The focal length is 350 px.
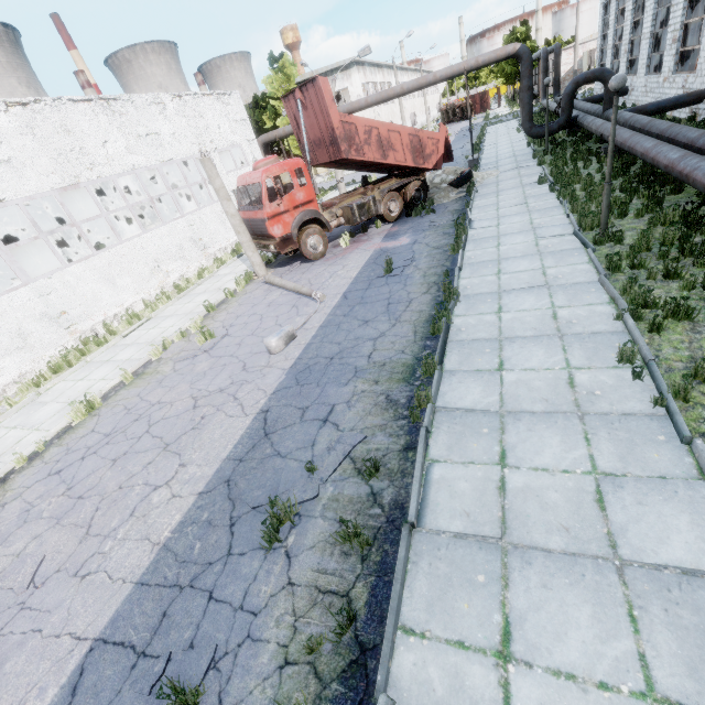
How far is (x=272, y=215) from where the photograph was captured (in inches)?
505

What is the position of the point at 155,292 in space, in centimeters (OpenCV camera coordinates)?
(-920, -281, 1648)

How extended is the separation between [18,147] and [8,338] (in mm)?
6570

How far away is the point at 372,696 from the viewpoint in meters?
3.06

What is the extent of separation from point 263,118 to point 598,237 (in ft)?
92.1

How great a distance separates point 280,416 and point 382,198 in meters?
12.3

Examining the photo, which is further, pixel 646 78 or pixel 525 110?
pixel 646 78

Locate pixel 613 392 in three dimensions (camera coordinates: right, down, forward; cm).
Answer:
(371, 57, 502)

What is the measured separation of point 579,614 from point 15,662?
6.24m

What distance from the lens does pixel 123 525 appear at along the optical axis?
5477mm

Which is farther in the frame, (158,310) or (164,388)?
(158,310)

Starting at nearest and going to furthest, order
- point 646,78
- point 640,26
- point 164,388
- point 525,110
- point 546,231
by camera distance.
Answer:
point 164,388 < point 546,231 < point 525,110 < point 646,78 < point 640,26

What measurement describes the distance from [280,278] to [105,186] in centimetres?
2725

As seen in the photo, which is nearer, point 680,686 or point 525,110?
point 680,686

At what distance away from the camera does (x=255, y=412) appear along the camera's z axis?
7.00 meters

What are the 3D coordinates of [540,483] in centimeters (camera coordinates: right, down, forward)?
(225, 156, 422)

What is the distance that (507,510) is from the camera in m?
4.06

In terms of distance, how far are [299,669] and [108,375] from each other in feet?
33.7

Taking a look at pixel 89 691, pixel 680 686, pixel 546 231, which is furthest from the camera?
pixel 546 231

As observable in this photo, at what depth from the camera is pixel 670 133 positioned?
1137cm

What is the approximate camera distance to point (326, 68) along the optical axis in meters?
38.6

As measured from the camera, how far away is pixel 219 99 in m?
20.9

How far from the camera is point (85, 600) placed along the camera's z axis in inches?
181
